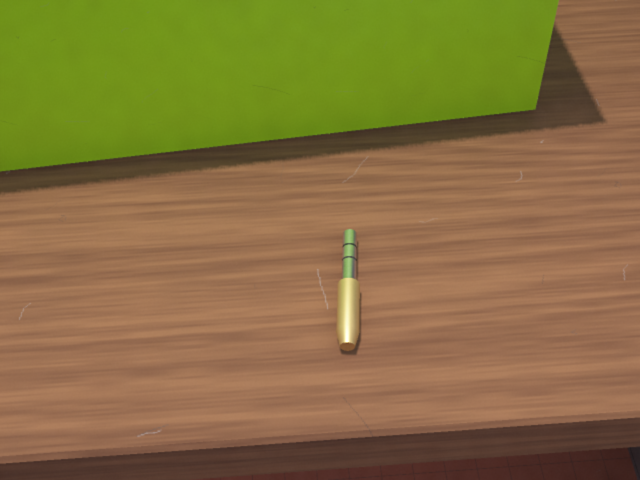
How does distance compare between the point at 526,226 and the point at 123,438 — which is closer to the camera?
the point at 123,438

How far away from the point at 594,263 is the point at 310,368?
0.449 feet

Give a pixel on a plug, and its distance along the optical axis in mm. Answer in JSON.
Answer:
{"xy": [348, 294], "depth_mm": 411}

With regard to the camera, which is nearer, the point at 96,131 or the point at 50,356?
the point at 50,356

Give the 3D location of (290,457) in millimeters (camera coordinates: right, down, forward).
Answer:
(-12, 86, 387)

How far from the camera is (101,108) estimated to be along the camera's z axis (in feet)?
1.480

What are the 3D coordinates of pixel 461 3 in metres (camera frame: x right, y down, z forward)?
(0.064, -0.106, 0.440)

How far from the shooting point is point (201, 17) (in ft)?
1.386

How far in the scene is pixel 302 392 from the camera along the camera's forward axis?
1.282ft

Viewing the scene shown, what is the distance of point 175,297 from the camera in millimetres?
422

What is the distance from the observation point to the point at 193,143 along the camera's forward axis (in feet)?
1.564

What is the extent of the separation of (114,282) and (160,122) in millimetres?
84

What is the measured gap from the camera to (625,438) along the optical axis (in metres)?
0.397

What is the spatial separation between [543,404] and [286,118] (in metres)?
0.184

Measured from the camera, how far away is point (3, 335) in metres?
0.409

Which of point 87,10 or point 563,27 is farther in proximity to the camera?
point 563,27

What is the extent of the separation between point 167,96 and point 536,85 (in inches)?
7.13

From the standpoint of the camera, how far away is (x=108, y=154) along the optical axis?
1.552 feet
